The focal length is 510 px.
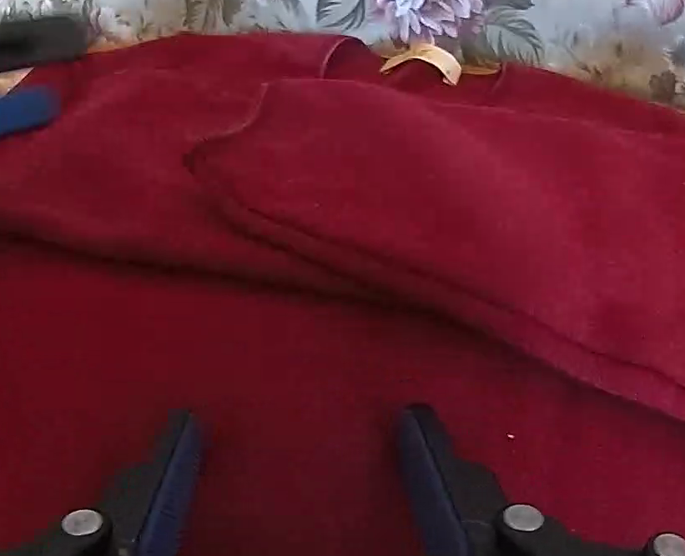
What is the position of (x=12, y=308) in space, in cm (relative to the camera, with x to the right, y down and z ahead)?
(-11.1, 1.0, 14.9)

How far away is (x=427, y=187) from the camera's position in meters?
0.151

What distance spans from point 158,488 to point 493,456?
74mm

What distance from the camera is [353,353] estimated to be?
13.3 centimetres

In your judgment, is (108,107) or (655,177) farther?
(108,107)

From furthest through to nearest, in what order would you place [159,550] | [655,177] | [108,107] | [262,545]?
[108,107] > [655,177] > [262,545] > [159,550]

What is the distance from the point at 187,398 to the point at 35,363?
2.08 inches

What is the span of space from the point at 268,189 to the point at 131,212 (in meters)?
0.049

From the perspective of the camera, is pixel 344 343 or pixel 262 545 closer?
pixel 262 545

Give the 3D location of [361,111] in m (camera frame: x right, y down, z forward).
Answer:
(0.008, -0.061, 0.182)

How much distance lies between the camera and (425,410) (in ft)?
0.360

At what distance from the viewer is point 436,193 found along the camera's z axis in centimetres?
14.9

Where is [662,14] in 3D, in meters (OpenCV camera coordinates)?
(0.195, -0.155, 0.233)

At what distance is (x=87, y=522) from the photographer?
0.068 metres

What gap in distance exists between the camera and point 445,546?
0.077m

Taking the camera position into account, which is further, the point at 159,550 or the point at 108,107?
the point at 108,107

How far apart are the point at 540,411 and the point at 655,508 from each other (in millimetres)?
40

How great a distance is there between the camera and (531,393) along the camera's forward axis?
122 millimetres

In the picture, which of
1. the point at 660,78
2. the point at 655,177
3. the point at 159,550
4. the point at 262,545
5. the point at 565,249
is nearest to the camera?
the point at 159,550

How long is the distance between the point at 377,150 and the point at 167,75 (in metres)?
0.141

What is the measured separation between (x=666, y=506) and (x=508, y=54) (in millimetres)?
273

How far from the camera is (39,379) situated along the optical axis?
0.130m

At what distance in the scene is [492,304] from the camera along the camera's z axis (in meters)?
0.124
